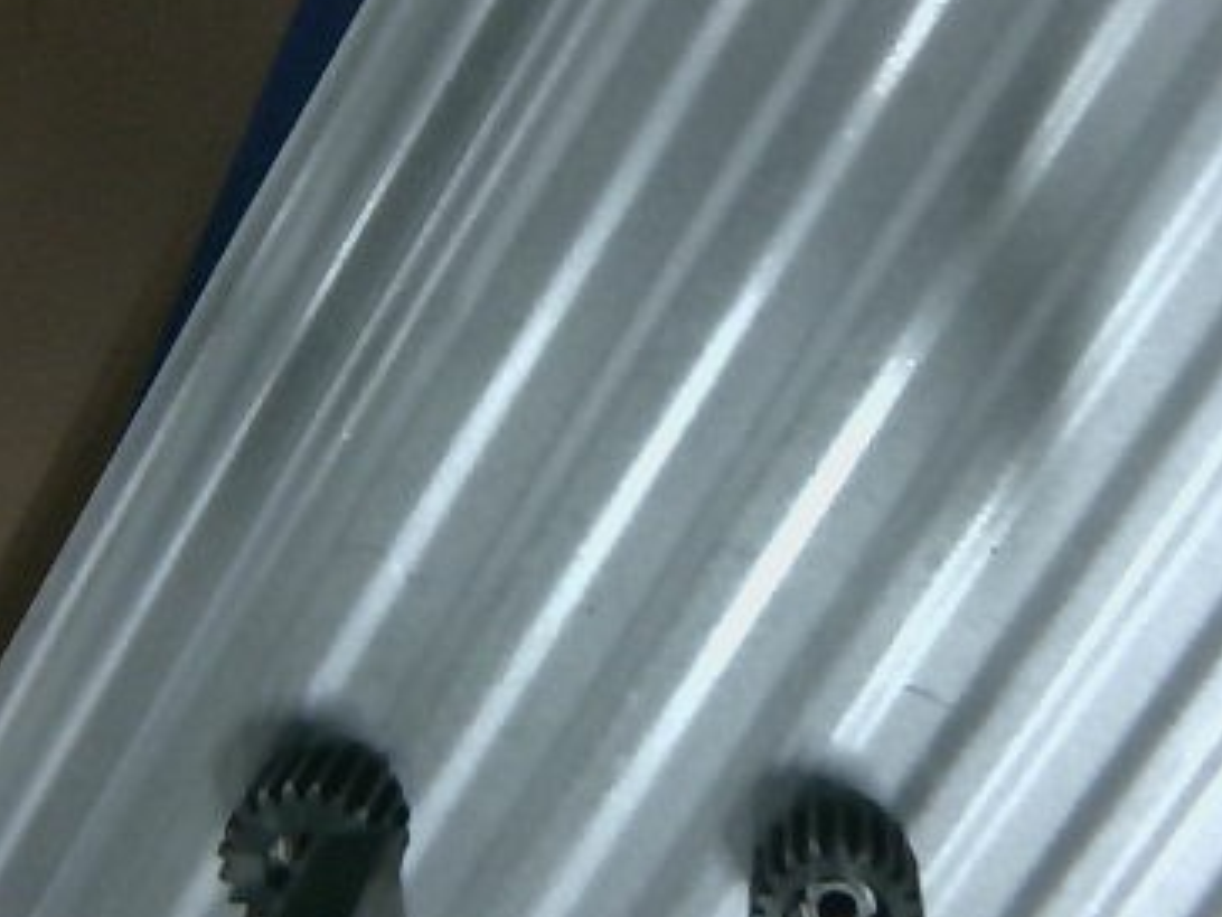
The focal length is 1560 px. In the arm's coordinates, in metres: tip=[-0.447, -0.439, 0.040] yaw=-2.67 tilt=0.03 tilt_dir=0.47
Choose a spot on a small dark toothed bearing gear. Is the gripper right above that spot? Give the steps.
Small dark toothed bearing gear: pixel (837, 901)
Going straight down, the gripper lands at: (854, 716)
Offset right in the picture: about -0.002 m
Offset up in the picture: about -0.022 m
Picture right, in the arm's axes = (cos(yaw), sin(yaw)) = (cos(-2.67), sin(-2.67)) = (-0.891, -0.454)
Picture up, in the arm's axes = (-sin(yaw), cos(yaw)) = (0.454, -0.891)
Move = offset right * picture right + offset up * picture up = -0.002 * (-0.891, -0.454) + (-0.022) * (0.454, -0.891) = (-0.008, 0.021) m
New position = tip + move = (-0.447, -0.439) + (-0.008, 0.021) = (-0.455, -0.418) m
Distance to move = sqrt((-0.008)^2 + 0.021^2) = 0.022 m
Lined up (within 0.02 m)? 0.022 >= 0.02, so no
